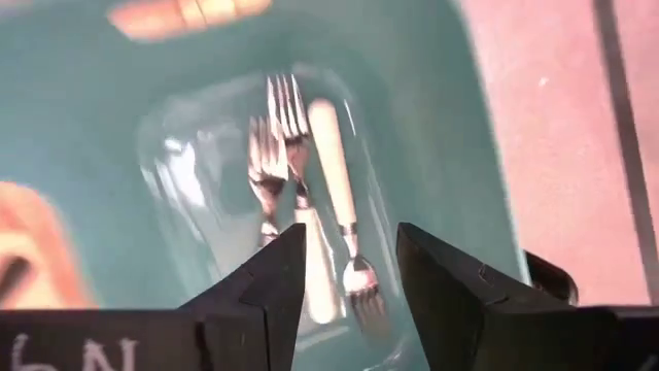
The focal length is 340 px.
(1) How far ahead of the fingertips, along the gripper's axis, is the utensil at <360, 283>? Tell me briefly.
Solution: Around 10.8cm forward.
(2) Relative to the hand, does the utensil at <360, 283> fall on the left or right? Tell me briefly.
Solution: My answer: right.
(3) how much further does the gripper need to advance to be level with the white handle at <323, 122>
Tell me briefly.
Solution: That'd be 13.2cm.
(4) to point at the white handle at <323, 122> how must the gripper move in left right and up down
Tell me briefly.
Solution: 1.3cm to the left and 1.4cm up, roughly.
(5) wrist camera vertical offset from the gripper's centerline to the utensil at <360, 283>
Tell me briefly.
Solution: 10.0cm down in the wrist view.
